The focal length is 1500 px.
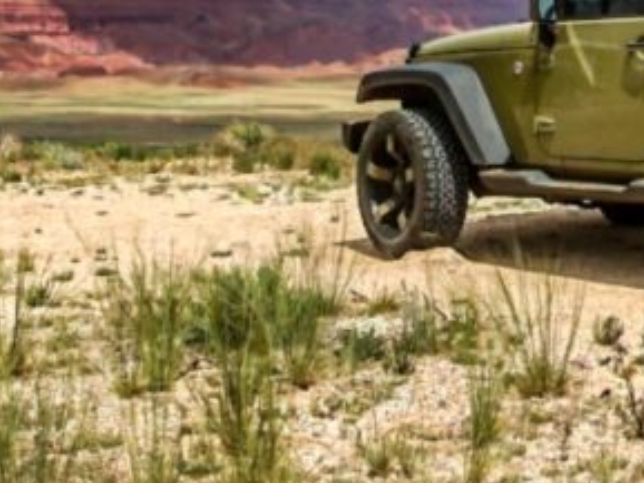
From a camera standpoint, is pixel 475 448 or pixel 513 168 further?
pixel 513 168

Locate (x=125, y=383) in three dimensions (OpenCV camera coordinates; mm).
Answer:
(-774, 572, 6344)

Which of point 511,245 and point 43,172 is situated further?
point 43,172

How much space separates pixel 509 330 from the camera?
717 cm

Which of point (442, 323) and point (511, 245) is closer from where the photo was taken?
point (442, 323)

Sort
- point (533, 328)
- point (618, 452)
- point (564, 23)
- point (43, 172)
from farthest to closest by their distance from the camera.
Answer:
point (43, 172) → point (564, 23) → point (533, 328) → point (618, 452)

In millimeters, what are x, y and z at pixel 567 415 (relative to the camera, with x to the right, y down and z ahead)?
(928, 664, 5690)

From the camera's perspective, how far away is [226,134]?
20.0m

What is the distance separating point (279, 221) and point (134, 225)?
1085mm

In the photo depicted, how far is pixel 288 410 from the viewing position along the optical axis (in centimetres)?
591

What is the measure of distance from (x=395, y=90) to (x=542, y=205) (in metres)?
2.91

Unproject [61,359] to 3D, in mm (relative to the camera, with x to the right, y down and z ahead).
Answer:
(-1128, 516, 6973)

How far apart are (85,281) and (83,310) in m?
1.11

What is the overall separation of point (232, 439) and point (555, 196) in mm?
4137

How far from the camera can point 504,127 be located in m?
9.36

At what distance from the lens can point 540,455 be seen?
5259 mm

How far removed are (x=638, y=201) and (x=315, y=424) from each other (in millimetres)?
3205

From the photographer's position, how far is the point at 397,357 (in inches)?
262

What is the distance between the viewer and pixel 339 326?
748 cm

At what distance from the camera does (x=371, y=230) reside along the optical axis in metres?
10.0

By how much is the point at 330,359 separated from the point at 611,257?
11.0 ft

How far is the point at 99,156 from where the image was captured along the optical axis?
777 inches

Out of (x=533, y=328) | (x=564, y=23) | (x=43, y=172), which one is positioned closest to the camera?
(x=533, y=328)
